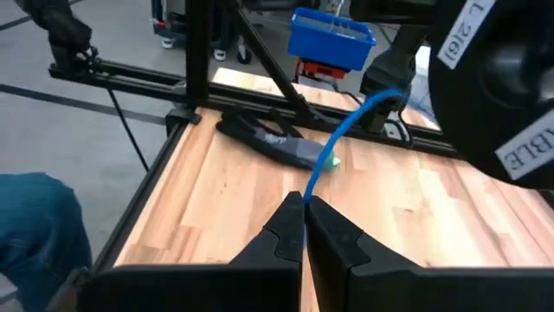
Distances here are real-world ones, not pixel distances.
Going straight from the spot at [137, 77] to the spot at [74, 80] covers 110 millimeters.
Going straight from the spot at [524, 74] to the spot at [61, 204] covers 588 millimeters.
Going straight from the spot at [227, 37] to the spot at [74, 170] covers 1503 millimeters.
